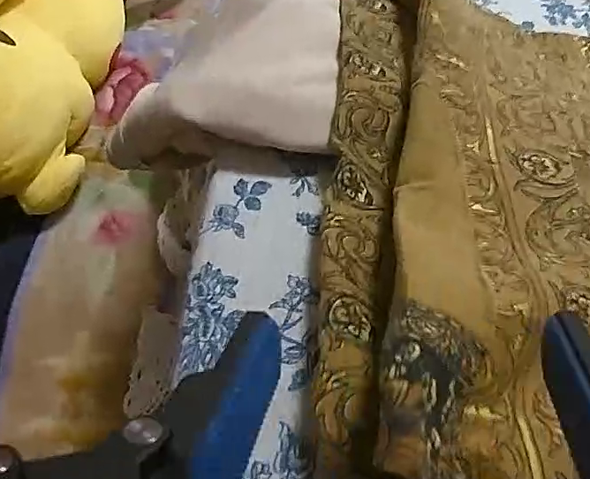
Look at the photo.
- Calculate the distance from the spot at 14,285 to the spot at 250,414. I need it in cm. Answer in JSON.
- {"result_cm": 47.8}
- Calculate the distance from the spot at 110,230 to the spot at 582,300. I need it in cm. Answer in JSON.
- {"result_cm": 47.2}
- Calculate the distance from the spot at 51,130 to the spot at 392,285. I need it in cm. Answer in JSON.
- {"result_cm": 46.9}
